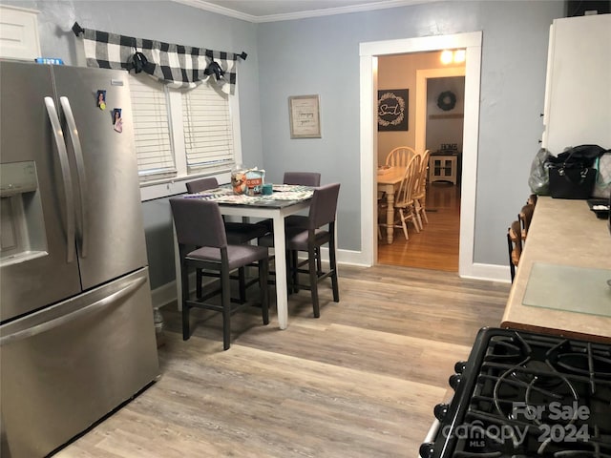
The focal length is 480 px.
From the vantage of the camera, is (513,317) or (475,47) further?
(475,47)

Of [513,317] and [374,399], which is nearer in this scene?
[513,317]

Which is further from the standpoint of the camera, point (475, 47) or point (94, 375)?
point (475, 47)

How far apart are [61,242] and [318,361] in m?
1.59

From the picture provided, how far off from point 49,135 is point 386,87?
712 cm

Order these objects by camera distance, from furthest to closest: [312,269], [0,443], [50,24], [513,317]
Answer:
[312,269] > [50,24] > [0,443] > [513,317]

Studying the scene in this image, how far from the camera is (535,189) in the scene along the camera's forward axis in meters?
3.08

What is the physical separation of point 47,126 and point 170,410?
1493 millimetres

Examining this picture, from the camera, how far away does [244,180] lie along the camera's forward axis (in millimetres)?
3707

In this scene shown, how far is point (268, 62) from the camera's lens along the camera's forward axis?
4.79m

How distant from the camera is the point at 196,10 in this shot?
157 inches

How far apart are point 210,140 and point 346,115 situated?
128 cm

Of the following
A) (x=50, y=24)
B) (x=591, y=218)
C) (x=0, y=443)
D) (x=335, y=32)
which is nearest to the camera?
(x=0, y=443)

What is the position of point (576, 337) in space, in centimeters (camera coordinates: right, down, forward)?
(62, 25, 111)

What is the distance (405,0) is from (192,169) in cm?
228

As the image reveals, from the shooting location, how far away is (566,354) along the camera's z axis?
3.32ft

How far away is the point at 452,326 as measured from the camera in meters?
3.33

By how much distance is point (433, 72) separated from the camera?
26.7 feet

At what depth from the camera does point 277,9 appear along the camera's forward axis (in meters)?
4.30

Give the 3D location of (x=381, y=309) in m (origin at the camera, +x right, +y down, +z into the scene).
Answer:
(0.58, 0.61, 3.68)

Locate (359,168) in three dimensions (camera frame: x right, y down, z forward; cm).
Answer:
(51, -57, 458)

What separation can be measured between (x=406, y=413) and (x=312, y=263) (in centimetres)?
135

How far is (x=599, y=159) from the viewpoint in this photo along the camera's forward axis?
2.79 m
